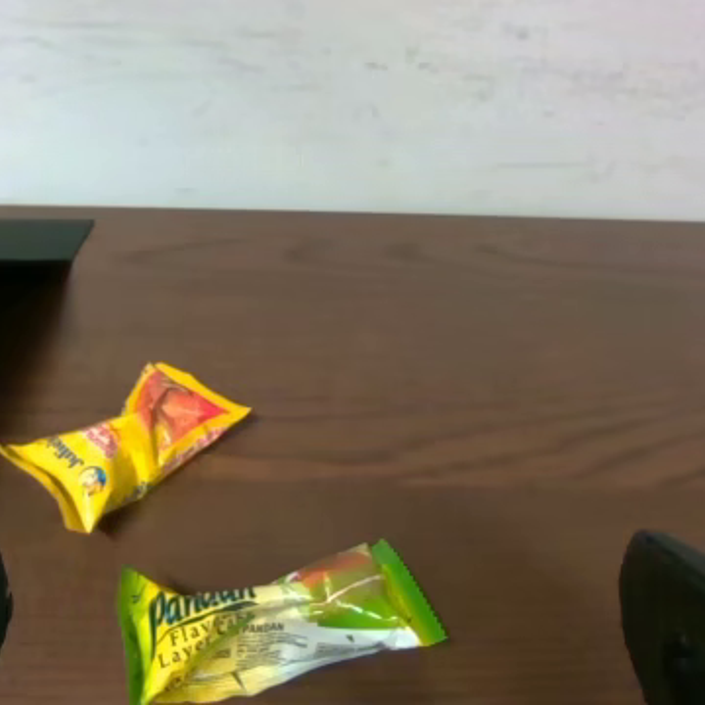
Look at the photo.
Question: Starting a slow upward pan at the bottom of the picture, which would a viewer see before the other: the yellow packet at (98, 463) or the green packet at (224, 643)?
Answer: The green packet.

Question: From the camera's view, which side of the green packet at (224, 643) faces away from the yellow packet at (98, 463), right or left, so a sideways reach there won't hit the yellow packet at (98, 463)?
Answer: Right.

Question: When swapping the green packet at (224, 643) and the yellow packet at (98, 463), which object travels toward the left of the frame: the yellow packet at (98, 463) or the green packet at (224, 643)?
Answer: The green packet.

